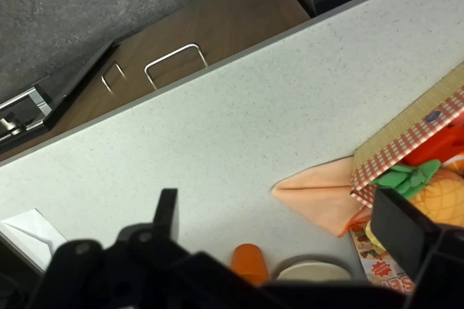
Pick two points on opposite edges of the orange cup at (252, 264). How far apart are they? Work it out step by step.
True size ≈ 8.5 cm
Endpoints: (233, 250), (268, 275)
Size in the image = √((268 - 233)² + (275 - 250)²) = 43 px
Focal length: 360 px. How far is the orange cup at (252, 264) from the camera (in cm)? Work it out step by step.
Depth = focal length × true size / size in the image = 360 × 8.5 / 43 = 71.2 cm
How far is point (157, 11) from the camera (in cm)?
130.9
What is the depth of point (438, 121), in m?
0.415
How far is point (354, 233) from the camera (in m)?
0.636
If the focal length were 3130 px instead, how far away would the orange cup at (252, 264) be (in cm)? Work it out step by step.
Depth = focal length × true size / size in the image = 3130 × 8.5 / 43 = 618.7 cm
